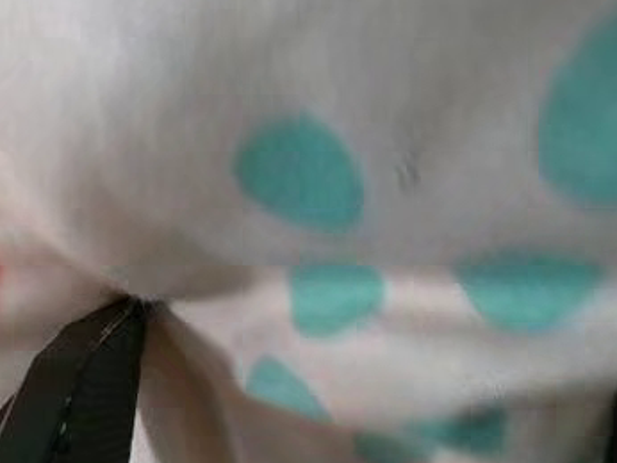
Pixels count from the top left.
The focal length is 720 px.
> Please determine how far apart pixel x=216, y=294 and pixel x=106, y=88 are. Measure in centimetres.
3.6 centimetres
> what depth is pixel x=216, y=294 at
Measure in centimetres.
9.3 centimetres
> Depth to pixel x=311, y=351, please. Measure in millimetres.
87 millimetres
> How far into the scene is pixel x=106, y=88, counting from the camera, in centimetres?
6.3 centimetres
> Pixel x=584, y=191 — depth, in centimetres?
6.2 centimetres
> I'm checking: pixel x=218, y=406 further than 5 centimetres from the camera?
yep
